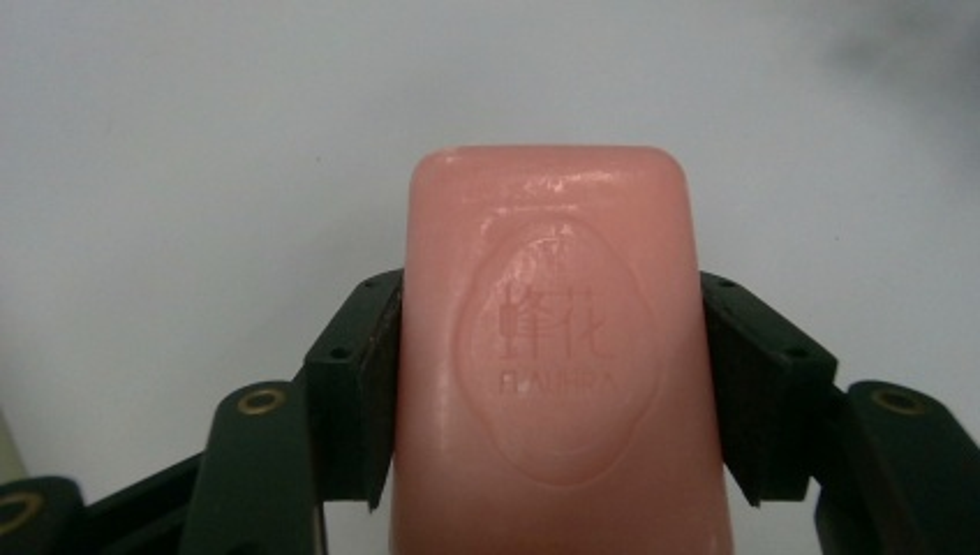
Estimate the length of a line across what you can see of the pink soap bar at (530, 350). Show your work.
True size ≈ 4.9 cm
Opposite edges: (403, 350), (706, 350)
Size in the image = 706 − 403 = 303 px
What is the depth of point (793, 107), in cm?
17.5
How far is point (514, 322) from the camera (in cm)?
7.7
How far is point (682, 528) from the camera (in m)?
0.071
